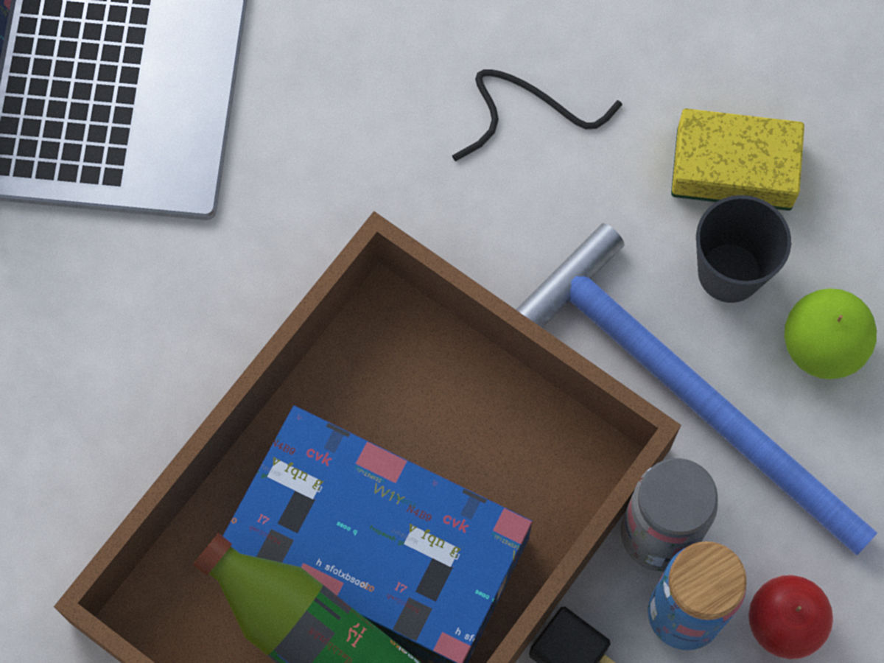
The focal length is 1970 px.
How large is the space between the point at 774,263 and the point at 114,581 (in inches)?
23.10

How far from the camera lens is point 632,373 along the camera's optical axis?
1.623m

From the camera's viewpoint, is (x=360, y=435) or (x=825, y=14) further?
(x=825, y=14)

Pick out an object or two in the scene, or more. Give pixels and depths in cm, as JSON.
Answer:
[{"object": "cup", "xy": [740, 247], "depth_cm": 165.4}, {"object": "hammer", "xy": [686, 382], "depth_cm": 159.4}]

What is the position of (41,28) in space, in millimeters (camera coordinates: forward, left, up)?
(1705, 347, 262)

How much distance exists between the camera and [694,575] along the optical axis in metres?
1.427

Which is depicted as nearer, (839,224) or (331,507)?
(331,507)

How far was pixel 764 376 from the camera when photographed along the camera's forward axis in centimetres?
162.3

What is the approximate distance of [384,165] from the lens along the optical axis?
1680 mm

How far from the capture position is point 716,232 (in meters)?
1.629

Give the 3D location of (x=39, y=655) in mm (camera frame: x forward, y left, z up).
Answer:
(1548, 316, -255)

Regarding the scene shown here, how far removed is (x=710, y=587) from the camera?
1.424 meters

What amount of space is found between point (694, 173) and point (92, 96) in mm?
516

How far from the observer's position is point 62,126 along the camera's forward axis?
167.6 centimetres

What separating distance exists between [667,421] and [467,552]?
186 mm

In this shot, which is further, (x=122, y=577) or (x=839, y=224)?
(x=839, y=224)

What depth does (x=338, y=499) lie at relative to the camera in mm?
1518

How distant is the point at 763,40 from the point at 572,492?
17.37 inches
